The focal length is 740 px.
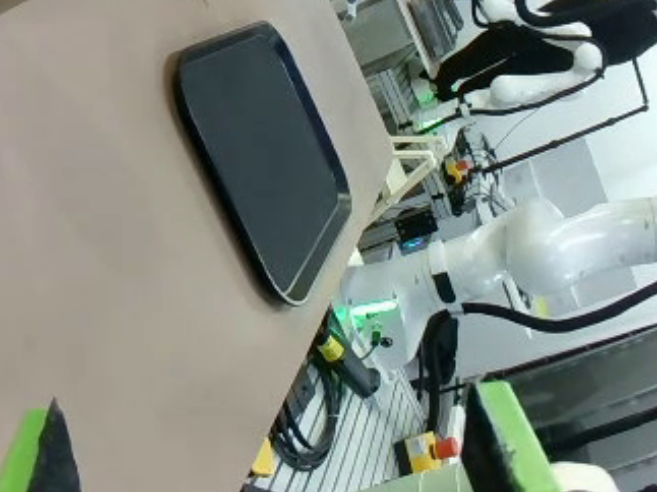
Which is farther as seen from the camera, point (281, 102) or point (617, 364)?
point (617, 364)

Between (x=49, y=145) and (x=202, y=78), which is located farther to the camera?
(x=202, y=78)

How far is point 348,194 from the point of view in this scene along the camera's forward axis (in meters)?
0.940

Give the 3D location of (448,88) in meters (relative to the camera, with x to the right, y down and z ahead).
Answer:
(0.441, -0.565, 2.617)

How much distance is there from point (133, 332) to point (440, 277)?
801mm

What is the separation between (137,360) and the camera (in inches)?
18.25

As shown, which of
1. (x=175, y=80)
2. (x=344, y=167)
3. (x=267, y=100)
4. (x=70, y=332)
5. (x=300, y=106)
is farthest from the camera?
(x=344, y=167)

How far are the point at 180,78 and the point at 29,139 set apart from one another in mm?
206

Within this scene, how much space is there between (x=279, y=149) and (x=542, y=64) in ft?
6.302

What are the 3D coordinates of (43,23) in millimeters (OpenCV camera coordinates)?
(-198, -152, 469)

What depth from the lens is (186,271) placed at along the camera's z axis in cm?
55.2

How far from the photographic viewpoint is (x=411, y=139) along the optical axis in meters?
2.532

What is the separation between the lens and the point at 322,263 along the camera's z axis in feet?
2.556

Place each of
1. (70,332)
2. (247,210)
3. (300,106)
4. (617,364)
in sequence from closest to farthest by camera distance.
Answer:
(70,332) < (247,210) < (300,106) < (617,364)

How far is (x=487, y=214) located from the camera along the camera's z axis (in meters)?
2.855

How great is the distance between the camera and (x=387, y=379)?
1.350m

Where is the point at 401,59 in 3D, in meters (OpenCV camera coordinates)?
(0.295, -0.730, 2.846)

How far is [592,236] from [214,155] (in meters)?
0.697

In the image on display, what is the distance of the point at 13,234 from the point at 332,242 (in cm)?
47.7

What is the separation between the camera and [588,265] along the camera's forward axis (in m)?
1.113

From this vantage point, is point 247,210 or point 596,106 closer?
point 247,210

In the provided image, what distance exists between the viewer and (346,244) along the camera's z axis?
3.012 ft

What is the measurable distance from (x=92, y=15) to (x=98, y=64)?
0.045 m
